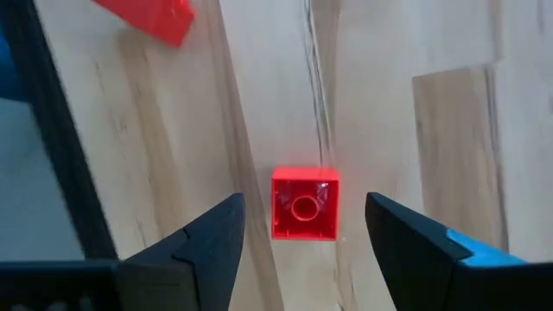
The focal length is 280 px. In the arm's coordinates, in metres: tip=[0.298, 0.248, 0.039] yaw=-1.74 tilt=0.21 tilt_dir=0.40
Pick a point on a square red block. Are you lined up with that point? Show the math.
Square red block: pixel (303, 205)
Going straight down, the gripper lands at: (310, 186)
Error right in the picture ≈ -0.003 m
Error up in the picture ≈ -0.010 m
Picture right, in the arm's axes = (cos(yaw), sin(yaw)) = (cos(-1.74), sin(-1.74)) = (-0.168, -0.986)
Picture up, in the arm's axes = (-sin(yaw), cos(yaw)) = (0.986, -0.168)
Move = error right × picture right + error up × picture up = -0.003 × (-0.168, -0.986) + (-0.010) × (0.986, -0.168) = (-0.009, 0.005) m
Target = tip + move = (0.298, 0.248) + (-0.009, 0.005) = (0.289, 0.253) m
Length of the move = √((-0.009)² + 0.005²) = 0.010 m
Lined up (within 0.02 m)? 0.010 < 0.02, so yes
